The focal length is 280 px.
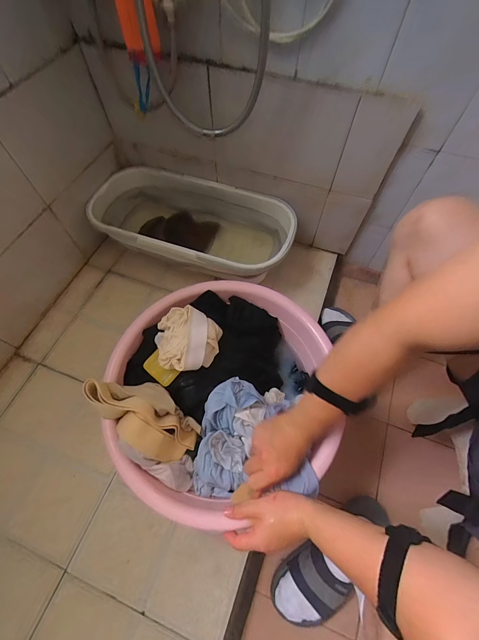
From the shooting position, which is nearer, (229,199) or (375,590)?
(375,590)

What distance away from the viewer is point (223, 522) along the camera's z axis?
41.0 centimetres

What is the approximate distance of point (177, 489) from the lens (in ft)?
1.498

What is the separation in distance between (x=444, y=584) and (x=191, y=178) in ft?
2.839

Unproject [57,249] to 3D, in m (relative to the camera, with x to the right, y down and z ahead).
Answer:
(-0.445, -0.172, 0.695)

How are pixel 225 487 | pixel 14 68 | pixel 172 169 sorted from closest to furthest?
pixel 225 487 < pixel 14 68 < pixel 172 169

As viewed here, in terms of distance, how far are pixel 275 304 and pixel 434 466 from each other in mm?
530

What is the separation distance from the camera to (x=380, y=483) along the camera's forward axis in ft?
2.088

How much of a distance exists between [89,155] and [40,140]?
0.391 ft

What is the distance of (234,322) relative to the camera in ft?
1.845

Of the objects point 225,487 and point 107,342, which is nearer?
point 225,487

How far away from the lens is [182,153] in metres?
0.724

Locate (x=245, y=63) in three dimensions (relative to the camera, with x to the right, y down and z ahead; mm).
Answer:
(11, -461, 512)

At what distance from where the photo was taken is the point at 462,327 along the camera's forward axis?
276mm

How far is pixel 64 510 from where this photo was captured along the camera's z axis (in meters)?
0.549

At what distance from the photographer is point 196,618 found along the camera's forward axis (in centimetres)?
48.8

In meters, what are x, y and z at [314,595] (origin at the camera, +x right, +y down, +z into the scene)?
(0.135, 0.499, 0.515)

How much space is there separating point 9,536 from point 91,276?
0.583 m

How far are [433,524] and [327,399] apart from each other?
427 millimetres

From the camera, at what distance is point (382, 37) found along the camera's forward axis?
529 millimetres

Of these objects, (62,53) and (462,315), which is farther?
(62,53)

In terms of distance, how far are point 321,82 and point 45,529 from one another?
3.195 feet

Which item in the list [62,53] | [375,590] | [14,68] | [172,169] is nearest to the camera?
[375,590]
